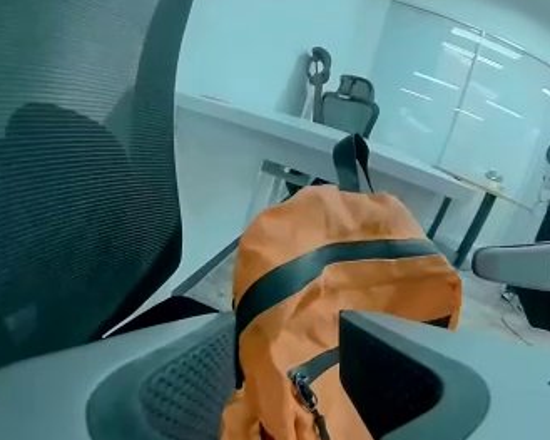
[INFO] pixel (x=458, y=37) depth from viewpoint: 1.98 m
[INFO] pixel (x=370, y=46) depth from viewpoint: 2.31 m
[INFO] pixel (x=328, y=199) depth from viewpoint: 0.17 m
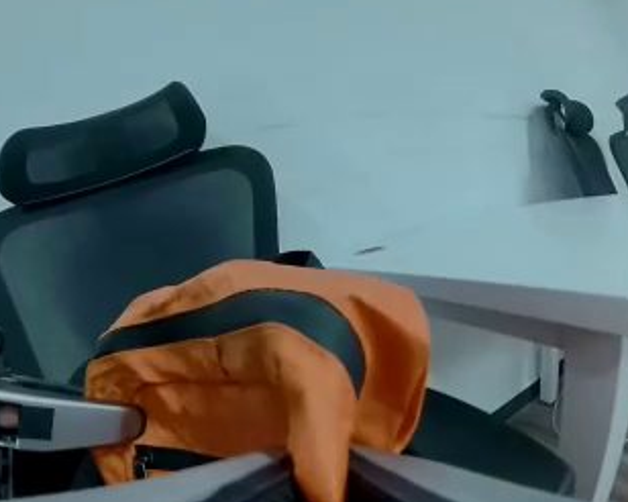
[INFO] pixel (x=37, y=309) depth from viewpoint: 0.40 m
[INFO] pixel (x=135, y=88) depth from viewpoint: 0.58 m
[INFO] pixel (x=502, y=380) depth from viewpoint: 0.94 m
